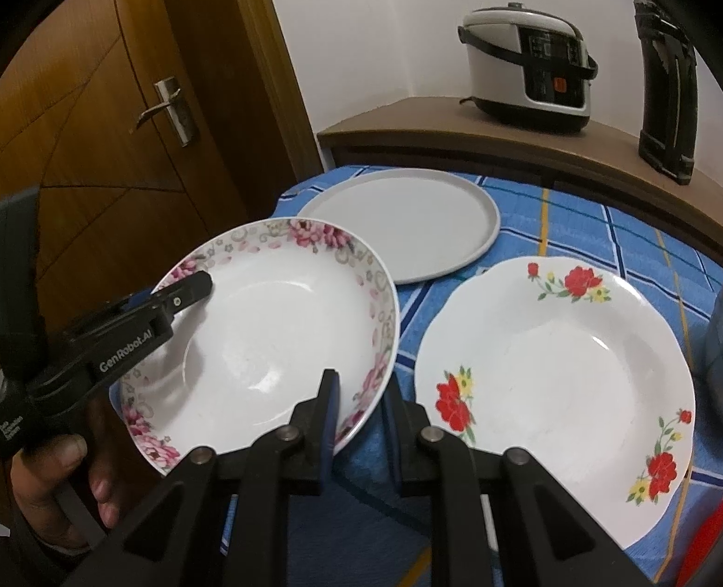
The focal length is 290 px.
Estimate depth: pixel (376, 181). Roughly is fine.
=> Approximately 33 centimeters
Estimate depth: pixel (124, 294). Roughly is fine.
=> Approximately 40 centimeters
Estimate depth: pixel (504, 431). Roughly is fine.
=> Approximately 12 centimeters
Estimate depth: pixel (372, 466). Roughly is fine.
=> Approximately 12 centimeters
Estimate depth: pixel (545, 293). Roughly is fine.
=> Approximately 15 centimeters
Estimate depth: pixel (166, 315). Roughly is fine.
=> Approximately 12 centimeters
